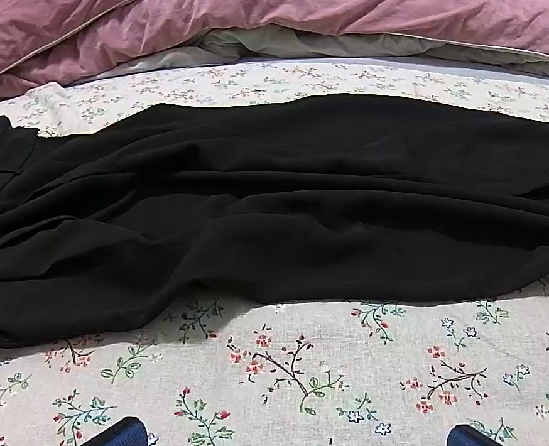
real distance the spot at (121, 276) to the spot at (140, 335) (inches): 1.8
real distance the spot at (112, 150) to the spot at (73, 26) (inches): 19.0
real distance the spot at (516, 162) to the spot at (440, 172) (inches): 4.2
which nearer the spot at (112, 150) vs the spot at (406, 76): spot at (112, 150)
